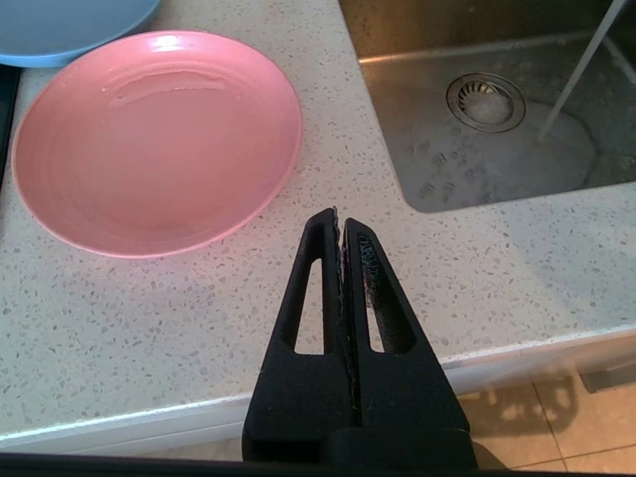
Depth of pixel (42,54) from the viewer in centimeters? 32.4
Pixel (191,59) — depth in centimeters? 35.5
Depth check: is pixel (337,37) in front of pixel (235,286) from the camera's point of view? Nope.
